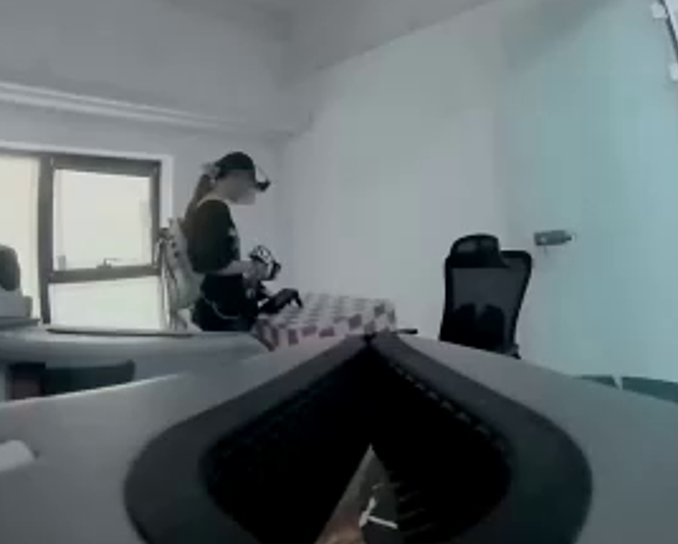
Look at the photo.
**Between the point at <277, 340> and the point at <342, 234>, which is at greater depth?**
The point at <342, 234>.

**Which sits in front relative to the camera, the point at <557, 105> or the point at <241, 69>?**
The point at <557, 105>.

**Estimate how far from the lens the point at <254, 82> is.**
3.24 metres.

